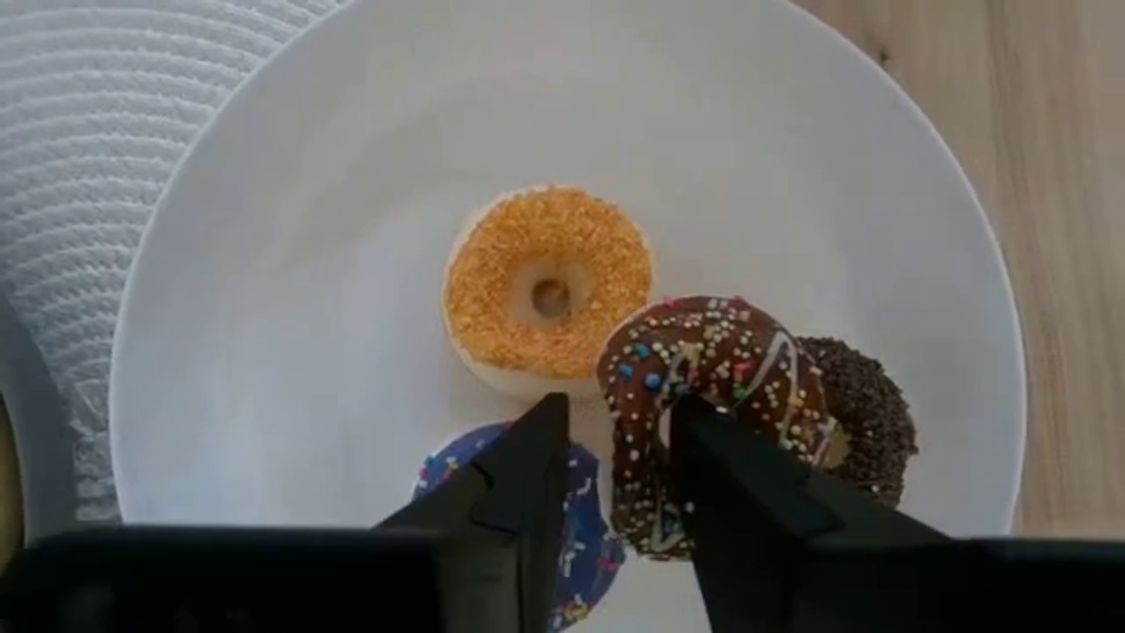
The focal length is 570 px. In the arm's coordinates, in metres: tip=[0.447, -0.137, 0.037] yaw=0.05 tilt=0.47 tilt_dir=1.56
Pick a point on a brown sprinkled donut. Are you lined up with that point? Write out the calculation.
Brown sprinkled donut: at (714, 396)
Going straight down, the gripper lands at: (620, 421)
Error right in the image ≈ 0.016 m
Error up in the image ≈ 0.004 m
Image right, in the arm's axes = (cos(yaw), sin(yaw)) = (cos(0.05), sin(0.05)) = (0.999, 0.050)
Image up, in the arm's axes = (-sin(yaw), cos(yaw)) = (-0.050, 0.999)
Move = error right * image right + error up * image up = 0.016 * (0.999, 0.050) + 0.004 * (-0.050, 0.999) = (0.016, 0.005) m
New position = tip + move = (0.447, -0.137) + (0.016, 0.005) = (0.463, -0.132) m
Distance to move = sqrt(0.016^2 + 0.005^2) = 0.017 m
Lined up (within 0.02 m)? 0.017 < 0.02, so yes
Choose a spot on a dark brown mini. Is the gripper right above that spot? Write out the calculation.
Dark brown mini: at (865, 414)
Going straight down, the gripper lands at: (620, 421)
Error right in the image ≈ 0.053 m
Error up in the image ≈ 0.001 m
Image right, in the arm's axes = (cos(yaw), sin(yaw)) = (cos(0.05), sin(0.05)) = (0.999, 0.050)
Image up, in the arm's axes = (-sin(yaw), cos(yaw)) = (-0.050, 0.999)
Move = error right * image right + error up * image up = 0.053 * (0.999, 0.050) + 0.001 * (-0.050, 0.999) = (0.053, 0.004) m
New position = tip + move = (0.447, -0.137) + (0.053, 0.004) = (0.500, -0.133) m
Distance to move = sqrt(0.053^2 + 0.004^2) = 0.053 m
Lined up (within 0.02 m)? 0.053 >= 0.02, so no
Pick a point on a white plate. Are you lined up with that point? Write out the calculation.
White plate: at (317, 210)
Going straight down, the gripper lands at: (620, 421)
Error right in the image ≈ -0.070 m
Error up in the image ≈ 0.050 m
Image right, in the arm's axes = (cos(yaw), sin(yaw)) = (cos(0.05), sin(0.05)) = (0.999, 0.050)
Image up, in the arm's axes = (-sin(yaw), cos(yaw)) = (-0.050, 0.999)
Move = error right * image right + error up * image up = -0.070 * (0.999, 0.050) + 0.050 * (-0.050, 0.999) = (-0.072, 0.046) m
New position = tip + move = (0.447, -0.137) + (-0.072, 0.046) = (0.375, -0.091) m
Distance to move = sqrt((-0.072)^2 + 0.046^2) = 0.085 m
Lined up (within 0.02 m)? 0.085 >= 0.02, so no
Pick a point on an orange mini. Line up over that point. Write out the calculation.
Orange mini: at (547, 301)
Going straight down, the gripper lands at: (620, 421)
Error right in the image ≈ -0.014 m
Error up in the image ≈ 0.026 m
Image right, in the arm's axes = (cos(yaw), sin(yaw)) = (cos(0.05), sin(0.05)) = (0.999, 0.050)
Image up, in the arm's axes = (-sin(yaw), cos(yaw)) = (-0.050, 0.999)
Move = error right * image right + error up * image up = -0.014 * (0.999, 0.050) + 0.026 * (-0.050, 0.999) = (-0.015, 0.025) m
New position = tip + move = (0.447, -0.137) + (-0.015, 0.025) = (0.432, -0.112) m
Distance to move = sqrt((-0.015)^2 + 0.025^2) = 0.029 m
Lined up before moving (within 0.02 m)? 0.029 >= 0.02, so no
